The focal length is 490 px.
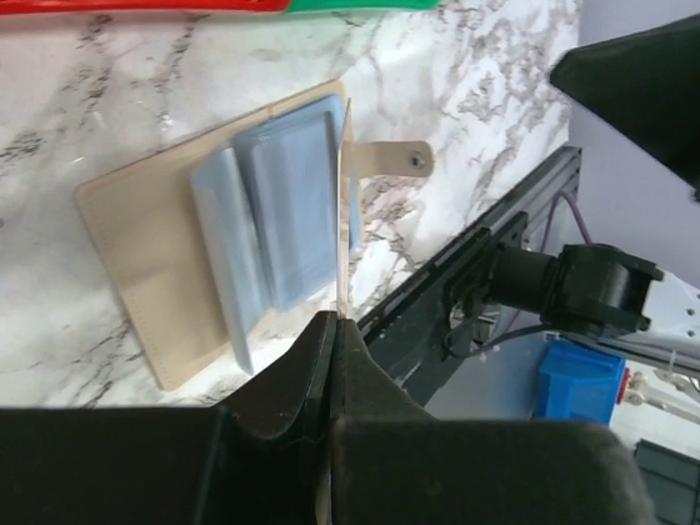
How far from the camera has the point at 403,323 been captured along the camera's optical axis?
0.409m

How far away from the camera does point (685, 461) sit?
237.5 cm

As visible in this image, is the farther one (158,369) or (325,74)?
(325,74)

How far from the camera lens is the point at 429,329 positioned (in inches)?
17.63

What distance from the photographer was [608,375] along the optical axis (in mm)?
773

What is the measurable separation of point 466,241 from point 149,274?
1.070 feet

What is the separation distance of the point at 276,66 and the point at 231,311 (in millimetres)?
122

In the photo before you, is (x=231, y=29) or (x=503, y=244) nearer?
(x=231, y=29)

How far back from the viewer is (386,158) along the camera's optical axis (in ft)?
0.970

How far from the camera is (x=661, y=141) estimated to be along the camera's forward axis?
209mm

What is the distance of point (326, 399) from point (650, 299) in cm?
43.5

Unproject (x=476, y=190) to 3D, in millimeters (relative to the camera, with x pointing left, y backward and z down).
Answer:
(-121, -466, -68)

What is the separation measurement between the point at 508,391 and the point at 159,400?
0.585 m

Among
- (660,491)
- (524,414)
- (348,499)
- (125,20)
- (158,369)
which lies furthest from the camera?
(660,491)

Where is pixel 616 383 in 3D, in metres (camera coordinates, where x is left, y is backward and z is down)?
(-0.445, -0.804, 0.201)

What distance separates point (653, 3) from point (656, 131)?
501 millimetres

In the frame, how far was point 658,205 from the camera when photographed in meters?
0.686

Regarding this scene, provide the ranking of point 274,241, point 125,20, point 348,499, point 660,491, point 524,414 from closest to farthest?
point 348,499 → point 125,20 → point 274,241 → point 524,414 → point 660,491

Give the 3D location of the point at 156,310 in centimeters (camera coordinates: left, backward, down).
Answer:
(8.5, -21.5, 2.1)

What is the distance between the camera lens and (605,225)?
2.437 ft

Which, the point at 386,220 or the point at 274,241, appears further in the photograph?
the point at 386,220

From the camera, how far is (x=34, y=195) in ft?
0.550

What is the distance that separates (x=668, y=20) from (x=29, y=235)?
2.271ft
